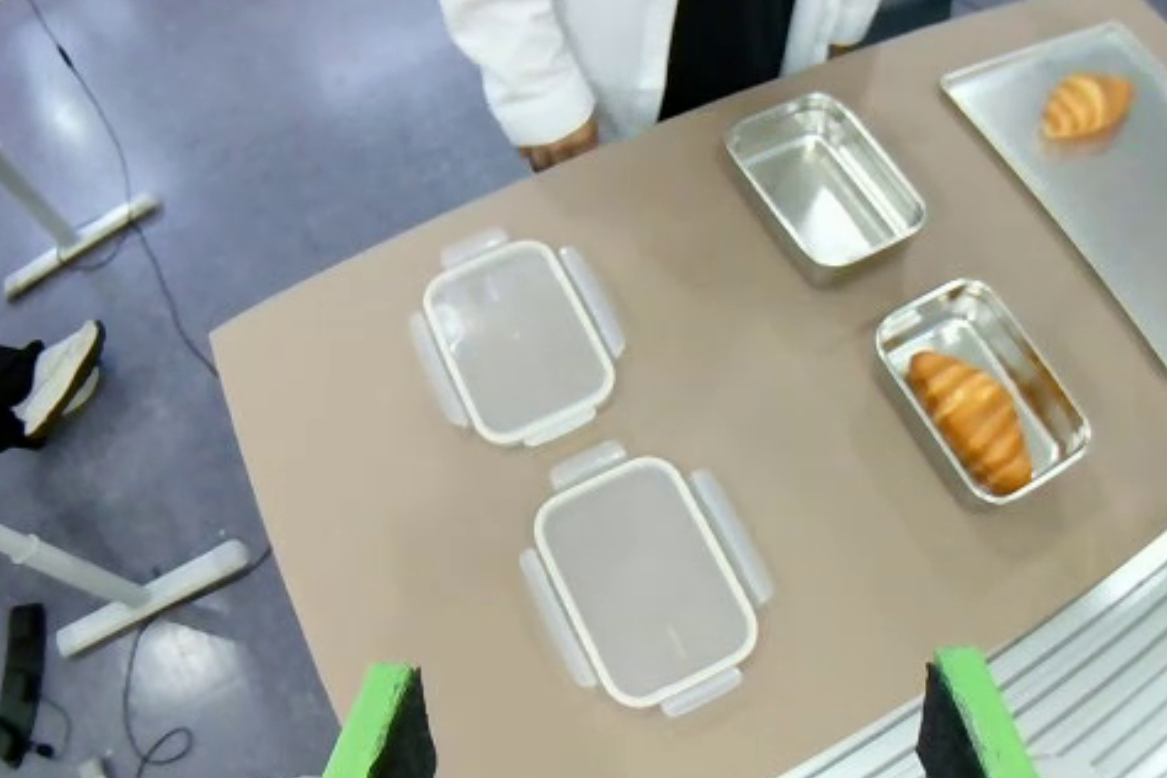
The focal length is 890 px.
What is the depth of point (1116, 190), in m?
0.857
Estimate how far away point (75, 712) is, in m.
1.488
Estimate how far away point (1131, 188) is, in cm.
85.8
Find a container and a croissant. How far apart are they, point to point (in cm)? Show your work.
Container: at (838, 203), depth: about 84.3 cm
Croissant: at (963, 400), depth: about 71.8 cm
Difference in the image plane: about 21.3 cm
Depth difference = 84.3 - 71.8 = 12.5 cm
Distance = sqrt(difference in the image plane^2 + depth difference^2) = sqrt(21.3^2 + 12.5^2) = 24.7 cm
